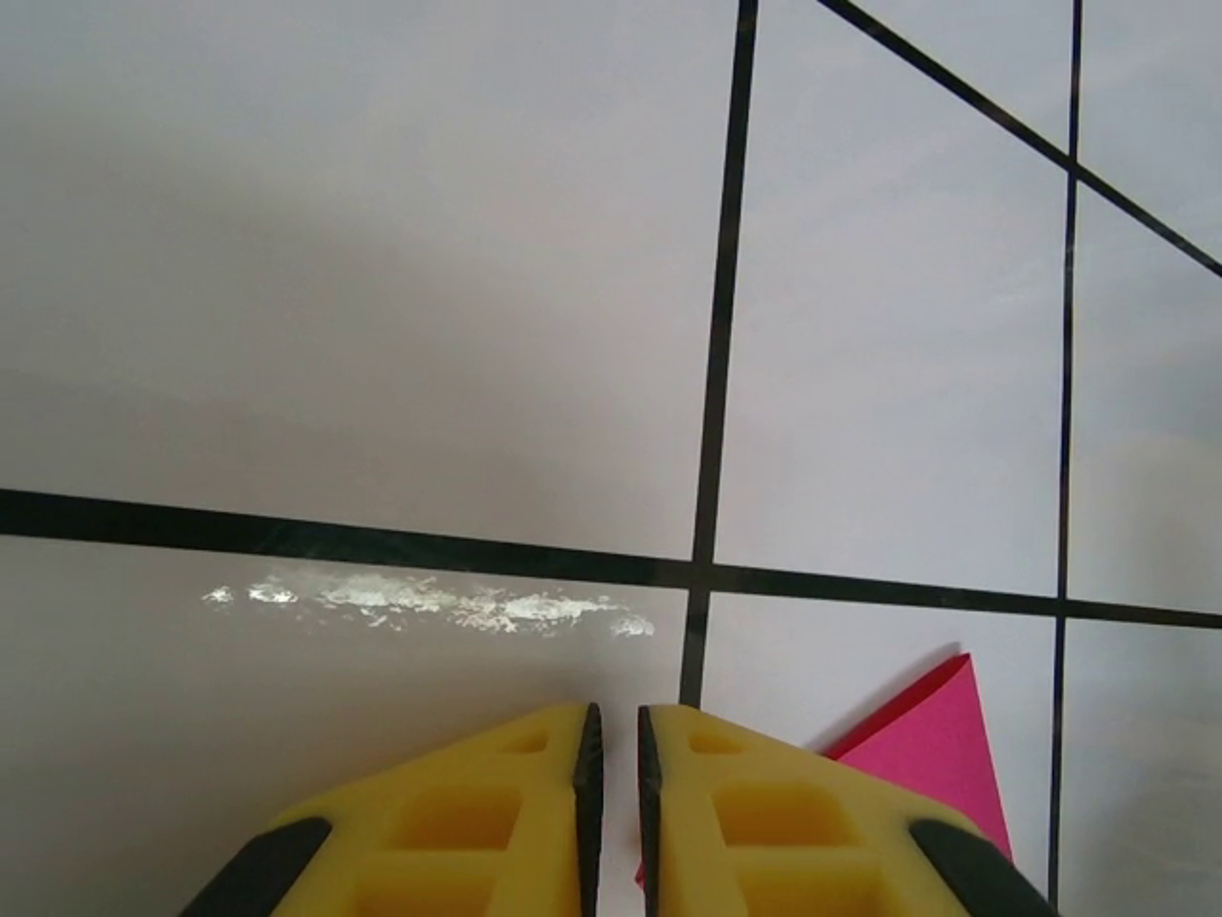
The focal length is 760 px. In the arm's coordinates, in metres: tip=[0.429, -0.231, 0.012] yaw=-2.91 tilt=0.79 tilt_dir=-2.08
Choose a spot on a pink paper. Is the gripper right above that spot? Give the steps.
Pink paper: at (923, 744)
Going straight down, the gripper lands at: (601, 731)
Offset right in the picture ~ 0.065 m
Offset up in the picture ~ -0.011 m
Picture right, in the arm's axes = (cos(yaw), sin(yaw)) = (cos(-2.91), sin(-2.91)) = (-0.973, -0.230)
Picture up, in the arm's axes = (-sin(yaw), cos(yaw)) = (0.230, -0.973)
Move = offset right * picture right + offset up * picture up = 0.065 * (-0.973, -0.230) + (-0.011) * (0.230, -0.973) = (-0.066, -0.004) m
Goal = tip + move = (0.429, -0.231) + (-0.066, -0.004) = (0.363, -0.235) m
Distance to move = sqrt((-0.066)**2 + (-0.004)**2) = 0.066 m
Lined up (within 0.02 m)? 0.066 >= 0.02, so no
